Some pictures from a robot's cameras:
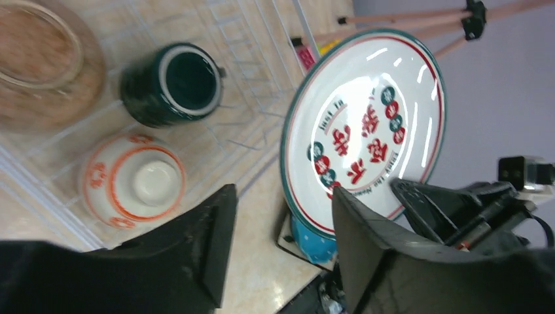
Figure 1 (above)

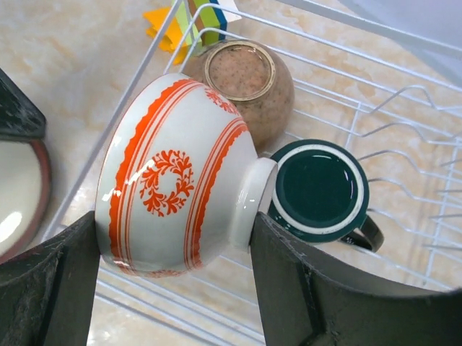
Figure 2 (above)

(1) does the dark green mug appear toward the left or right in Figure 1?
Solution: Left
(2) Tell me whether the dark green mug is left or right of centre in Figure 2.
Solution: Right
